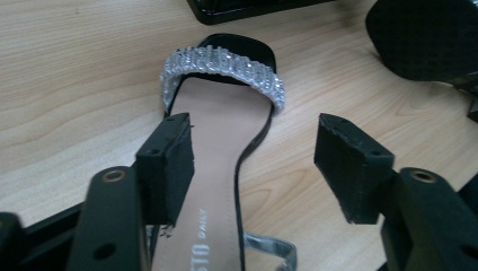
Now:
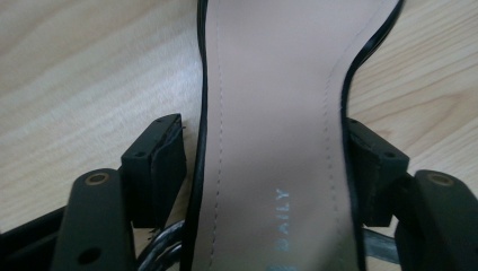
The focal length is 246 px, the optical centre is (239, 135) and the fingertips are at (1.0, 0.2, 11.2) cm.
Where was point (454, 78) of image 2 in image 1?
[303, 160]
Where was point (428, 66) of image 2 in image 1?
[289, 154]
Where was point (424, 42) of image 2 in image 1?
[286, 141]
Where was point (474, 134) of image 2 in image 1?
[316, 191]
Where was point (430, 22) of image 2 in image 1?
[287, 131]
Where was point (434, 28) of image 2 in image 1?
[290, 135]
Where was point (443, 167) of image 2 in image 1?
[302, 211]
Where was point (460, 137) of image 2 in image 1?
[309, 192]
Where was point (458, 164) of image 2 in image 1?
[309, 208]
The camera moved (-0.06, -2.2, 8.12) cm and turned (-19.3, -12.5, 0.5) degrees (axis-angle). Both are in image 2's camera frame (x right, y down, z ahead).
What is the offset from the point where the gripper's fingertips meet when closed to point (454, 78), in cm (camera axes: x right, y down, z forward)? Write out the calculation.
Match in image 1: (303, 160)
Lens distortion: small
With the camera's turn undone = (303, 160) rotated by (19.3, 12.5, -0.5) degrees = (368, 73)
Parallax in x = 368 - 454 = -86 px
Pixels from centre = 368 - 239 = 129 px
Depth = (focal length * move right - pixels from centre * move ahead) / parallax = (246 * (-0.06) - 129 * 8.12) / (-86) = (-14.76 - 1047.48) / (-86) = -1062.24 / (-86) = 12.4 cm
Right of the camera ≈ 11.0 cm
Down from the camera ≈ -2.9 cm
From the fingertips = (right, down, depth) - fingertips = (11.0, -2.9, 12.4) - (1.0, 0.2, 11.2) = (10.0, -3.1, 1.2) cm
Would closing now pinch that exact spot? no
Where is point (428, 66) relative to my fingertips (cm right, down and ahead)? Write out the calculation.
Match in image 1: (289, 154)
Lens distortion: small
With the camera's turn undone = (289, 154) rotated by (19.3, 12.5, -0.5) degrees = (352, 67)
Parallax in x = 352 - 428 = -76 px
Pixels from centre = 352 - 239 = 113 px
Depth = (focal length * move right - pixels from centre * move ahead) / parallax = (246 * (-0.06) - 113 * 8.12) / (-76) = (-14.76 - 917.56) / (-76) = -932.32 / (-76) = 12.3 cm
Right of the camera ≈ 9.6 cm
Down from the camera ≈ -3.5 cm
From the fingertips = (right, down, depth) - fingertips = (9.6, -3.5, 12.3) - (1.0, 0.2, 11.2) = (8.6, -3.7, 1.1) cm
Would closing now pinch that exact spot? no
